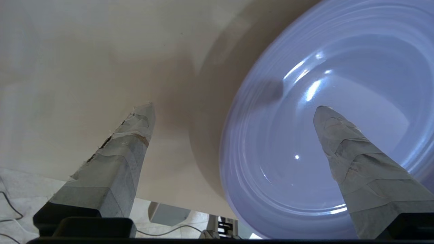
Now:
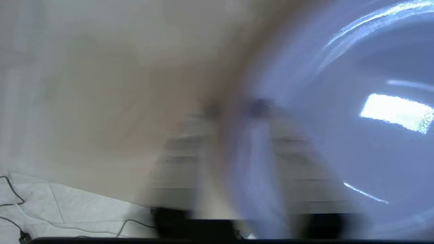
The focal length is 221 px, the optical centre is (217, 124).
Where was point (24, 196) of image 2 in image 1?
[22, 210]
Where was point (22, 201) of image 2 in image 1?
[20, 216]
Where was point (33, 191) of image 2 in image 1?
[31, 205]
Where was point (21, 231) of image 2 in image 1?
out of view
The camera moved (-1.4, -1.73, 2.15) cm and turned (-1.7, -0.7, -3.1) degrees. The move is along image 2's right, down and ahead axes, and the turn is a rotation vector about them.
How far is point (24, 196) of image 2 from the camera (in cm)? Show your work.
Same point in image 1: (22, 210)
Lens distortion: small
Corrected for the turn = (22, 210) rotated by (1.7, 0.7, 3.1) degrees = (25, 191)
Parallax in y = 191 - 196 = -5 px, too small to triangulate
Estimated depth ~ 124.4 cm
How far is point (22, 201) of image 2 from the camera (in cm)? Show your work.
Same point in image 1: (20, 216)
Lens distortion: small
Corrected for the turn = (20, 216) rotated by (1.7, 0.7, 3.1) degrees = (23, 197)
Parallax in y = 197 - 201 = -4 px, too small to triangulate
Estimated depth ~ 126.0 cm
